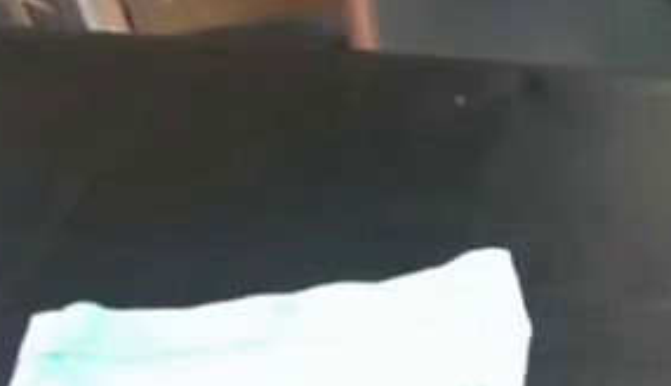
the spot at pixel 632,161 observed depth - 13.4 in
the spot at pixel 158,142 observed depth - 16.4 in
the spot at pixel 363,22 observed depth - 59.0 in
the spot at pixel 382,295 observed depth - 11.2 in
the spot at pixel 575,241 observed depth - 12.0 in
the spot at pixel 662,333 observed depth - 10.2 in
